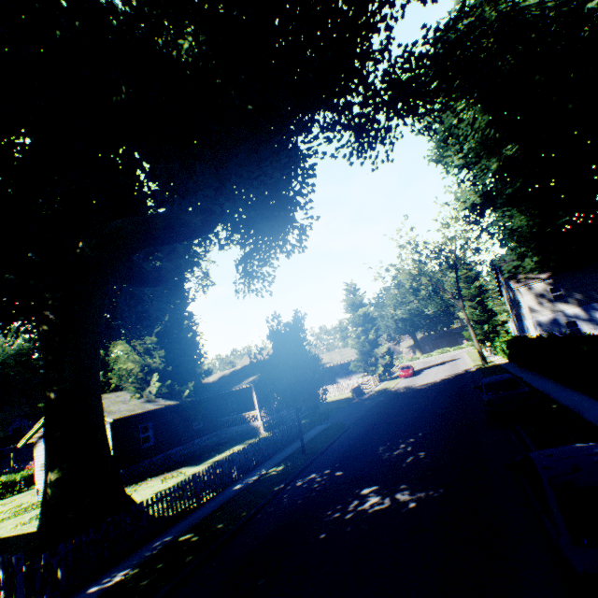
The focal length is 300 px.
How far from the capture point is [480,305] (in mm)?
48312

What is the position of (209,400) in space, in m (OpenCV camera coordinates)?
(-8.62, 9.80, 28.89)

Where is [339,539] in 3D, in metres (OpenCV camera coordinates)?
(1.02, 6.01, 7.47)

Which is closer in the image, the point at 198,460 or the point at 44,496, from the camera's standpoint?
the point at 44,496

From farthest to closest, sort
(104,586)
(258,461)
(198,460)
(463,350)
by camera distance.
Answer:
1. (463,350)
2. (198,460)
3. (258,461)
4. (104,586)

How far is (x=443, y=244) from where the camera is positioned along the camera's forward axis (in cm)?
3162

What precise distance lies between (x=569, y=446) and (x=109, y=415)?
23.6 meters

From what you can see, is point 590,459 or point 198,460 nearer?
point 590,459

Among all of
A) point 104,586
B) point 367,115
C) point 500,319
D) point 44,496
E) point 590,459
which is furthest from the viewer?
point 500,319

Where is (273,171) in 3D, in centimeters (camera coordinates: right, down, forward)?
(-131, -650, 1524)

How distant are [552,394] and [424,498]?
10959 mm

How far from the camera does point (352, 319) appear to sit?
1793 inches

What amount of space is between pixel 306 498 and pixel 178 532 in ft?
14.7

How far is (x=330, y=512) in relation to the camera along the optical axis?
29.5ft

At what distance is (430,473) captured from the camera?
9836 millimetres

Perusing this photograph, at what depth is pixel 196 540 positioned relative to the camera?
30.3 feet

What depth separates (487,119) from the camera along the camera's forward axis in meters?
20.2

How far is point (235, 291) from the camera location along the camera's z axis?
2259 centimetres

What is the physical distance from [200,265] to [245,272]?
7.24m

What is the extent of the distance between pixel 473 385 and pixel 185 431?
77.7ft

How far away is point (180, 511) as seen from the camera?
11.7 m

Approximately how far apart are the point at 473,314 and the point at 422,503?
46915mm

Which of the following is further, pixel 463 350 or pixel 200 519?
pixel 463 350
